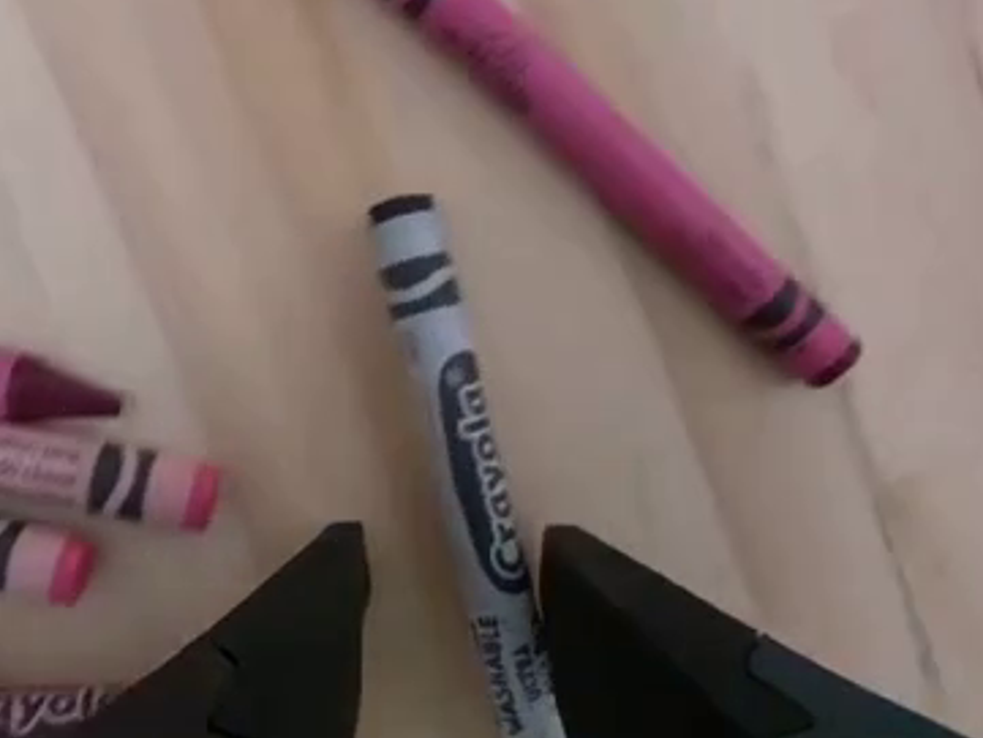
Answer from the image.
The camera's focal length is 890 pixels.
To push the pink-red crayon seen at (657, 197) off the nearer of the photo's left and right edges, which side of it do I poke, left or right?
=> Left
Suppose the pink-red crayon seen at (657, 197) is centered in the frame; which way should the camera turn to center the silvery grey crayon seen at (420, 281) instead, right or left?
=> Left
